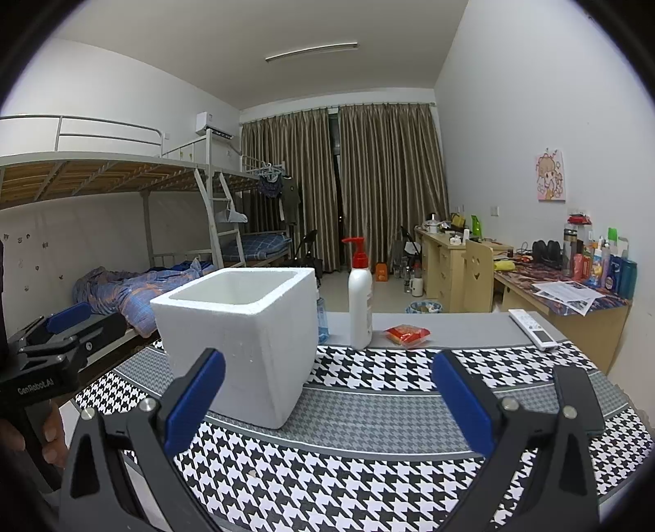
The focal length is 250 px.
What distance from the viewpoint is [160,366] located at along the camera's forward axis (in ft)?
1.247

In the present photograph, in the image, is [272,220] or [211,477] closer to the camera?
[211,477]

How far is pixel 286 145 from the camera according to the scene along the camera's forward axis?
365.6 centimetres

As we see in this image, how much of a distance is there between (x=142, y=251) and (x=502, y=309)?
9.865 ft

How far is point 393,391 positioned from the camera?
324mm

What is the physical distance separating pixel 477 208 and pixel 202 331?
277.0 cm

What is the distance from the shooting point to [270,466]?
0.207 meters

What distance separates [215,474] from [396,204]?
383.9 cm

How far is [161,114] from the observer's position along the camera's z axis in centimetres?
204.8

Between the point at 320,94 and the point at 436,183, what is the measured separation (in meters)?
2.390

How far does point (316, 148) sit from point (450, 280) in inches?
118.34

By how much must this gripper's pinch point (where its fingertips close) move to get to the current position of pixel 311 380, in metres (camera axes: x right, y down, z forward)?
(-0.027, 0.119, 0.234)

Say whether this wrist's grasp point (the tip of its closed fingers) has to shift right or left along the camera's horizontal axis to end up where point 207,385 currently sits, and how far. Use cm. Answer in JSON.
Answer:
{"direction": "left", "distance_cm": 5.0}

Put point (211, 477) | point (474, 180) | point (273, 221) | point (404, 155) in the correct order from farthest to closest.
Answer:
1. point (273, 221)
2. point (404, 155)
3. point (474, 180)
4. point (211, 477)

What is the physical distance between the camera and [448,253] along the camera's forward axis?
1.720m

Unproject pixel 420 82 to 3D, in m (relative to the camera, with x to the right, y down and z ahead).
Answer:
(1.425, -3.059, 2.805)

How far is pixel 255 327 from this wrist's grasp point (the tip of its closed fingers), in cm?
11.4

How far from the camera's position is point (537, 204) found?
1151mm

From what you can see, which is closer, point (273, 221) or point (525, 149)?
point (525, 149)

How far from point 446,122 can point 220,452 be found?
396.6 centimetres

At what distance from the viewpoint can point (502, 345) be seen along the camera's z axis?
0.388 meters

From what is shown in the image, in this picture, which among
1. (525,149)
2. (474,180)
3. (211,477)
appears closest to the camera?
(211,477)

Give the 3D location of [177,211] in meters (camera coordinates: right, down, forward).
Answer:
(-1.867, -0.832, 2.619)

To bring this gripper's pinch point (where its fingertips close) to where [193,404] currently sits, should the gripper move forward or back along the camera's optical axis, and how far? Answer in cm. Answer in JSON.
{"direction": "back", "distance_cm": 5.5}

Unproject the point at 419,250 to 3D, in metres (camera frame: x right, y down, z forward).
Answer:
(1.190, -0.377, 3.112)

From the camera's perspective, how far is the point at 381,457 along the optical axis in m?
0.214
